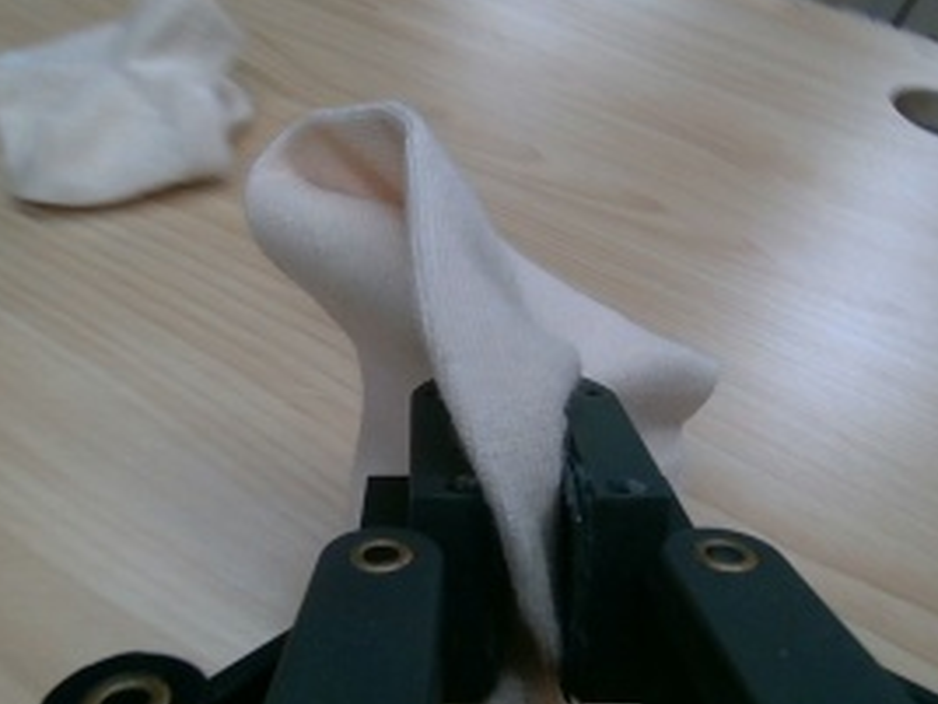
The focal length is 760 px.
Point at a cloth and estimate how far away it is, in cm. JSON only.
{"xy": [117, 106], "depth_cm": 24.3}
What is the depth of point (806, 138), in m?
0.318
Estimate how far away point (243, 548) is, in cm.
16.8
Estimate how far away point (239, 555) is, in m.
0.167
